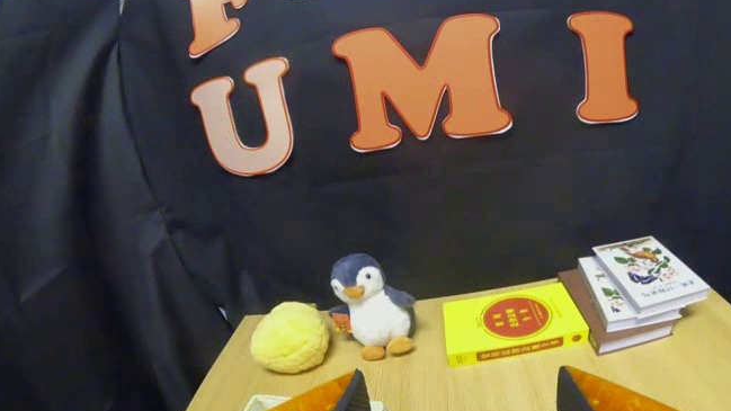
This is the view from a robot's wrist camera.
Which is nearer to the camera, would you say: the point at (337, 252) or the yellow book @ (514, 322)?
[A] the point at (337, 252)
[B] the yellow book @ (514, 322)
[B] the yellow book @ (514, 322)
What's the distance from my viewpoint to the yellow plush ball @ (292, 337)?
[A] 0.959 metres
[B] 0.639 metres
[B] 0.639 metres
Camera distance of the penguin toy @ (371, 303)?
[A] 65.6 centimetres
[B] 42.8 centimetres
[A] 65.6 centimetres
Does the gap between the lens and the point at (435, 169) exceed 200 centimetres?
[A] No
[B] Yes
[A] No
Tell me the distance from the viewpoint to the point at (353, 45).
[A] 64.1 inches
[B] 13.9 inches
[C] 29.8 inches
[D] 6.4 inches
[C] 29.8 inches
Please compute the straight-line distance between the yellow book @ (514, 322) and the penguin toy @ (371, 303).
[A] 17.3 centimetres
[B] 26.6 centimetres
[B] 26.6 centimetres
